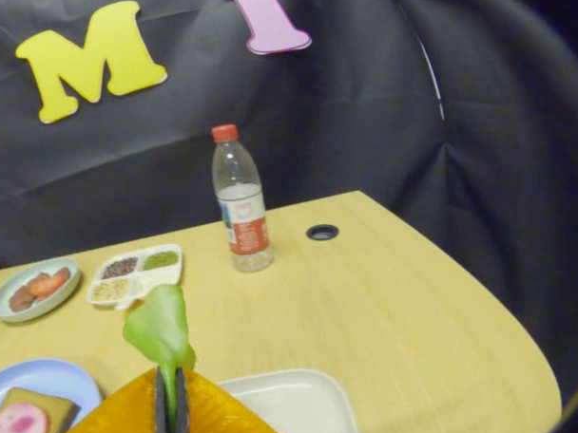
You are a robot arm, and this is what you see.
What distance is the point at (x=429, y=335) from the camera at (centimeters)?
28.3cm
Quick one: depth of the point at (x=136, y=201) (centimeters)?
69.1cm
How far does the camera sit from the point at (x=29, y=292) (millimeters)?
392mm
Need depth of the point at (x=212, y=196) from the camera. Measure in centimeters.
74.3cm
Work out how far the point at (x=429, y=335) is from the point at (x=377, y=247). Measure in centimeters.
21.3cm
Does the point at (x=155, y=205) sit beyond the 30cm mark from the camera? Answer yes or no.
yes
